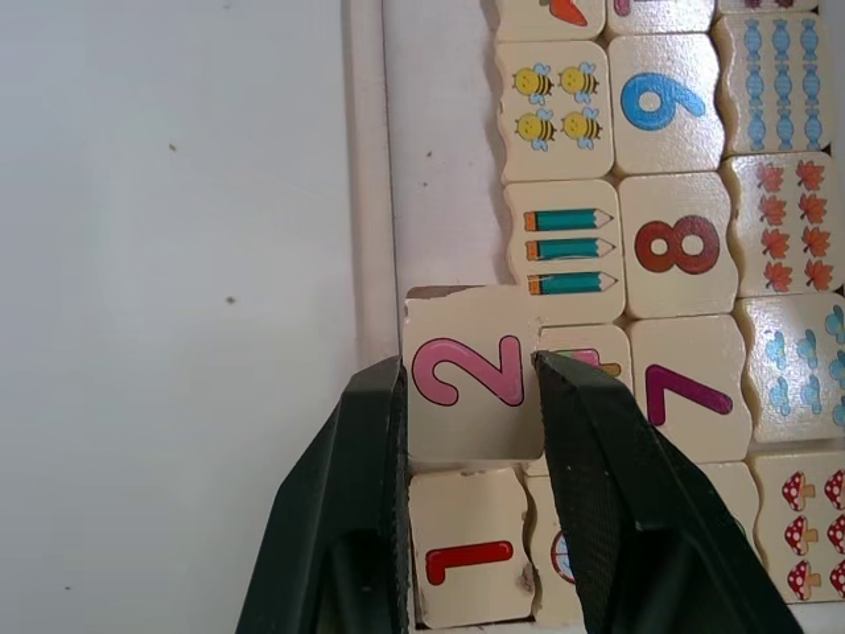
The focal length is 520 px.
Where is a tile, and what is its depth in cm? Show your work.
Location: (681, 274)
Edges: (673, 174), (684, 315)
Span in the image = sqrt((684 - 673)^2 + (315 - 174)^2) = 141 px
True span: about 3.5 cm
Distance from the camera = focal length * true span / span in the image = 520 * 3.5 / 141 = 12.9 cm
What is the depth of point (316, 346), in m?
0.130
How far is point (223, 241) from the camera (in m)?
0.131
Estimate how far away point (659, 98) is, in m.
0.128
